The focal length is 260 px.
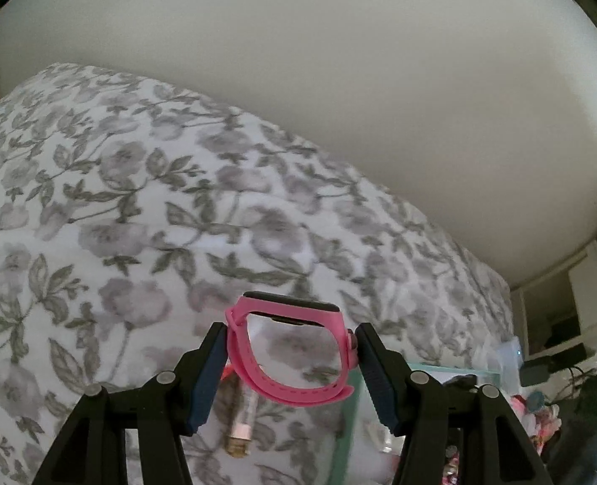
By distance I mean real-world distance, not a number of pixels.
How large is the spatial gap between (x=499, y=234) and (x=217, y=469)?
621 millimetres

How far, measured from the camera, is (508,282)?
51.9 cm

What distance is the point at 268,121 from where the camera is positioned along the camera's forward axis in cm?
40.8

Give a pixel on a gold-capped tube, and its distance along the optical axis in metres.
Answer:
(243,427), 0.155 metres

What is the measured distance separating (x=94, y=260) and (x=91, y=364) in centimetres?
9.5

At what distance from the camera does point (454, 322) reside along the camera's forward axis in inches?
12.30

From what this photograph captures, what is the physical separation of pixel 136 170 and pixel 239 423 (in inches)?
11.12

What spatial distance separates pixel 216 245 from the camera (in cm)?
24.2

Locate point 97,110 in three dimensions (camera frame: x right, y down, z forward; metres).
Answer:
(-0.306, -0.214, 0.272)

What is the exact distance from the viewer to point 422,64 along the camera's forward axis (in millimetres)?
282

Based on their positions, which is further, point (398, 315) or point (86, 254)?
point (398, 315)

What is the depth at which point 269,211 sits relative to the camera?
289 millimetres

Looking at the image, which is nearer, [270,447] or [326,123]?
[270,447]

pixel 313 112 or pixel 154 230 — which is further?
pixel 313 112

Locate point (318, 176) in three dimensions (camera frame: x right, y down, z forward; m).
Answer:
(0.028, -0.093, 0.355)

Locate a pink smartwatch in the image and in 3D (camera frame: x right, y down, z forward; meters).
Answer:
[291, 351], at (-0.006, 0.100, 0.221)

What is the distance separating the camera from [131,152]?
0.26 meters

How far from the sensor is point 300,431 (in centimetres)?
18.5

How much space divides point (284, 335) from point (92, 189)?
26.3cm

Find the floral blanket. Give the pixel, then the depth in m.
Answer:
(123, 225), 0.206 m
